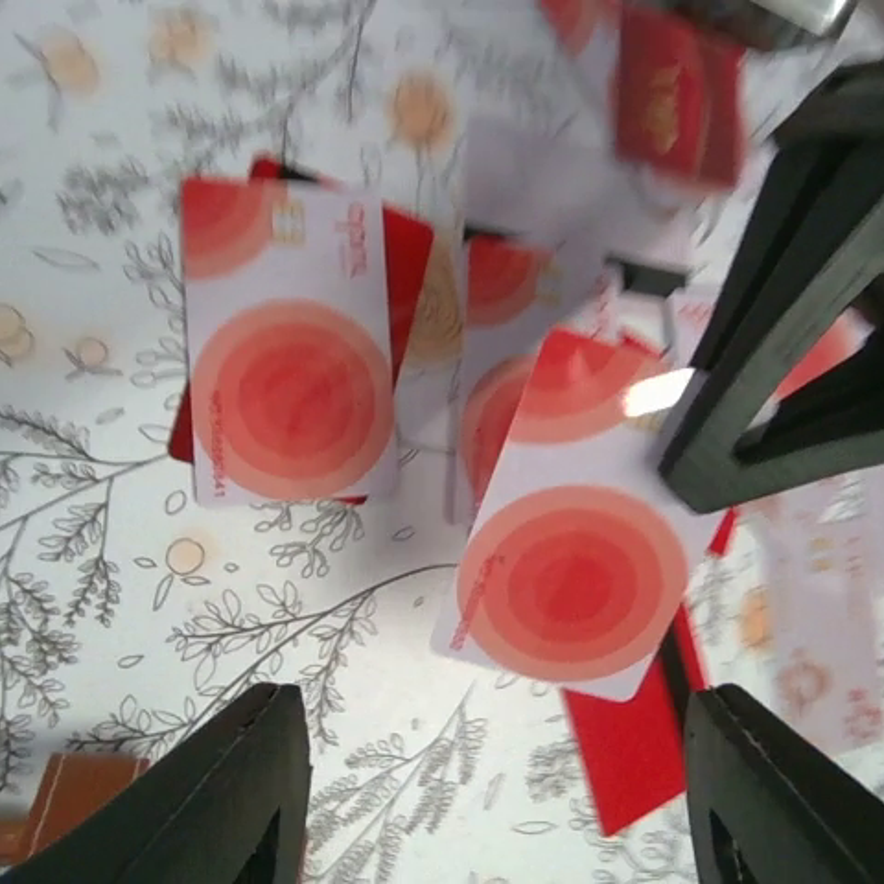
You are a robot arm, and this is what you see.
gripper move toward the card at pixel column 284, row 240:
0.06 meters left; 0.03 meters up; 0.14 meters forward.
